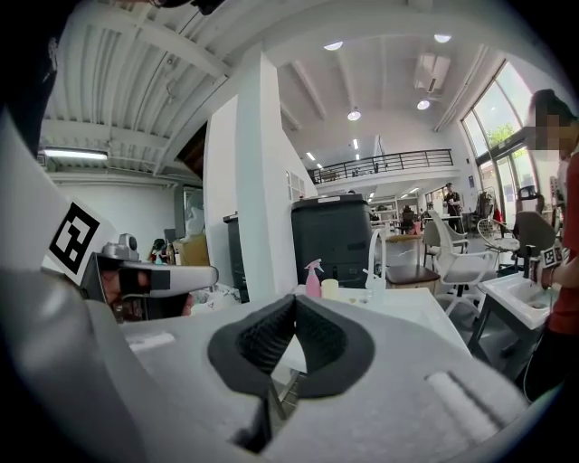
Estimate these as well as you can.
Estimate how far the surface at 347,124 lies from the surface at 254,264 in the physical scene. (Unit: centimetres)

695.4 centimetres.

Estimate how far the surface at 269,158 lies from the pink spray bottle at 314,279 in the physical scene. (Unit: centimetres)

68.8 centimetres.

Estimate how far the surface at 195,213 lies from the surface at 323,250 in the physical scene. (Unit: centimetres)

206.3 centimetres.

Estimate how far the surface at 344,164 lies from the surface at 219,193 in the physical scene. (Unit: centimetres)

601.5 centimetres.

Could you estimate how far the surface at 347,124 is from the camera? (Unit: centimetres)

491.1 centimetres.

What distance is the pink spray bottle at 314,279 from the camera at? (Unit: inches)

26.7 inches.

